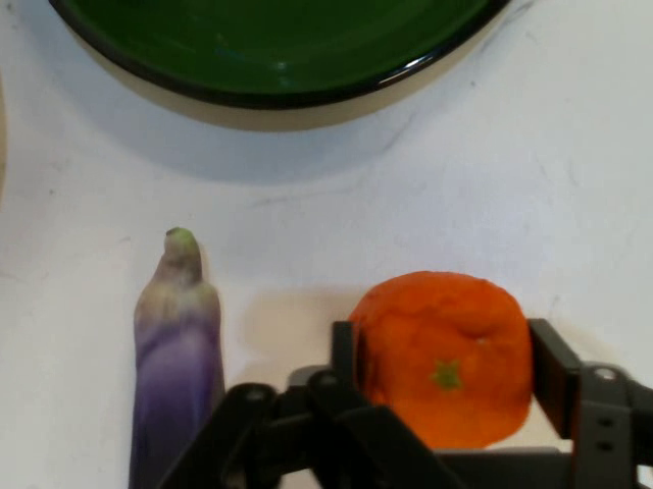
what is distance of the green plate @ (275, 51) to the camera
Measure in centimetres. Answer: 25.1 cm
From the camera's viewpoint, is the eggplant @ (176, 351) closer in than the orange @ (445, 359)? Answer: No
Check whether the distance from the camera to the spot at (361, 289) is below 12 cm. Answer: No
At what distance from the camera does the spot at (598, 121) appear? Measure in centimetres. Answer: 24.1 cm
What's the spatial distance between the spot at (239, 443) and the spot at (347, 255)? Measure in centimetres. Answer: 14.2 cm
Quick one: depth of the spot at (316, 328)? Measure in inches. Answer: 9.8 in
